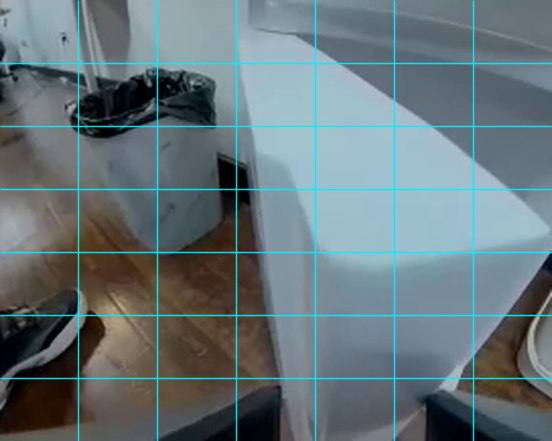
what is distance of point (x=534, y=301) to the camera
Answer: ~15.5 inches.
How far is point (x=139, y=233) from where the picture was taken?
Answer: ~23.0 inches.
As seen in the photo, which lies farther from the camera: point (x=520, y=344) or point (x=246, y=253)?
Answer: Point (x=246, y=253).
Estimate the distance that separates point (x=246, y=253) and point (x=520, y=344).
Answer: ~19.6 inches.
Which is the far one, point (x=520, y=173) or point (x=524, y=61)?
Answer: Point (x=520, y=173).
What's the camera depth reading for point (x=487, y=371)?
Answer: ~13.2 inches.
